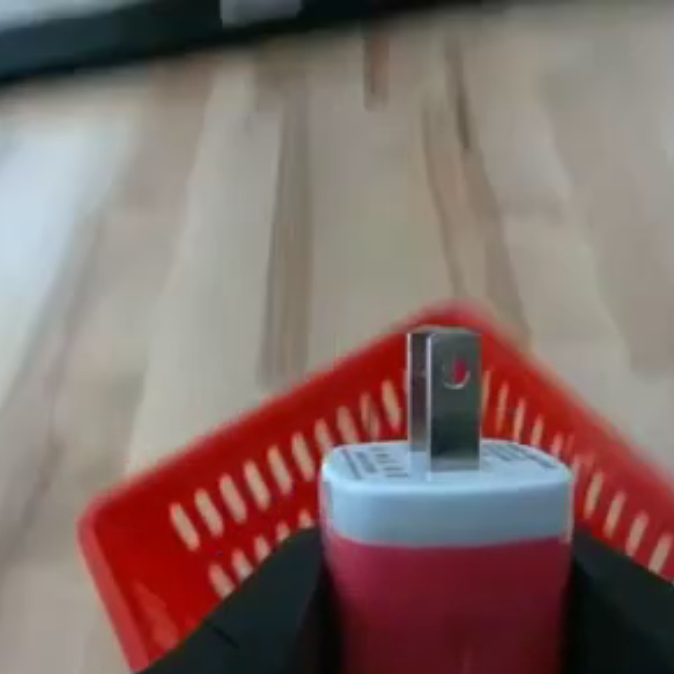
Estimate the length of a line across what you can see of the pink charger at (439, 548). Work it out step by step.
Actual span ≈ 2.7 cm
Opposite edges: (327, 548), (568, 548)
Apparent span = 568 - 327 = 241 px
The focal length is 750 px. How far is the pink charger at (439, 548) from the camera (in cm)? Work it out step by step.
Distance from the camera = focal length × actual span / apparent span = 750 × 2.7 / 241 = 8.4 cm
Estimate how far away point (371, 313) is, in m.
0.29
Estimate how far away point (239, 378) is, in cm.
27.5
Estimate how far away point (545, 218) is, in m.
0.30
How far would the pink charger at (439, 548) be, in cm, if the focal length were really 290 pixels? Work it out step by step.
Distance from the camera = focal length × actual span / apparent span = 290 × 2.7 / 241 = 3.2 cm
